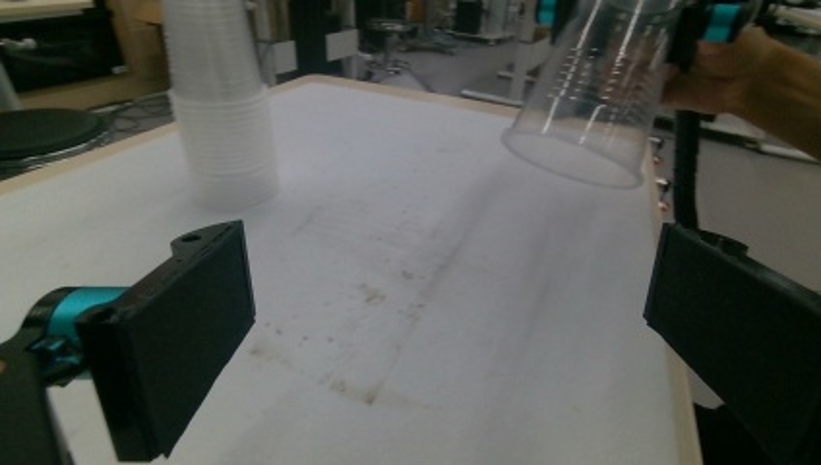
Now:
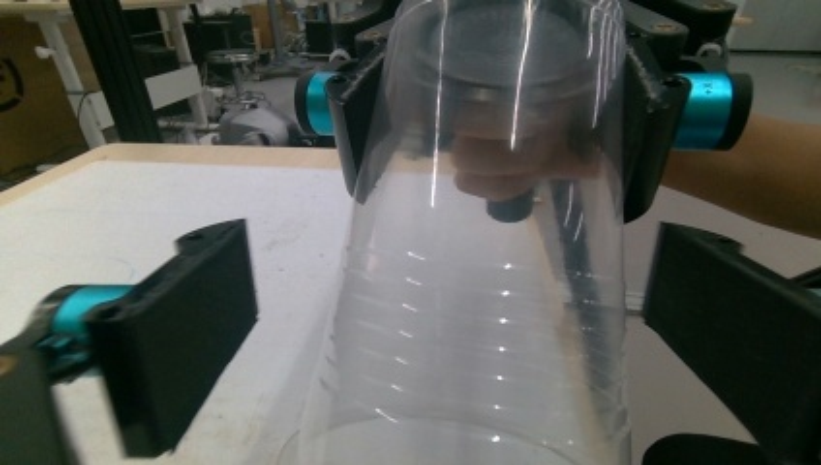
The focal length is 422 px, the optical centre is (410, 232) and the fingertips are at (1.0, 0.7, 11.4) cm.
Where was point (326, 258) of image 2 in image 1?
[481, 163]
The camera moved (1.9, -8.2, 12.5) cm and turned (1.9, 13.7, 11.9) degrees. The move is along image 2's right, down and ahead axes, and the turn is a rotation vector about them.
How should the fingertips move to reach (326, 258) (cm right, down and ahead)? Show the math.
Same point in image 1: (481, 163)
Lens distortion: small
Corrected for the turn = (481, 163) rotated by (-1.9, -13.7, -11.9) degrees = (366, 175)
Disparity in y = 175 − 258 = -83 px
Pixels from centre = 175 − 232 = -57 px
Depth = (focal length × move down − pixels from centre × move ahead) ÷ disparity = (422 × (-8.2) − (-57) × 12.5) ÷ (-83) = (-3460.4 − (-712.5)) ÷ (-83) = -2747.9 ÷ (-83) = 33.1 cm
Right of the camera = (x − centre x) × depth ÷ focal length = (326 − 410) × 33.1 ÷ 422 = -6.6 cm
Down from the camera = (y − centre y) × depth ÷ focal length = (258 − 232) × 33.1 ÷ 422 = 2.0 cm
From the fingertips = (right, down, depth) − fingertips = (-6.6, 2.0, 33.1) − (1.0, 0.7, 11.4) = (-7.6, 1.3, 21.7) cm
Would closing now pinch that exact spot? no
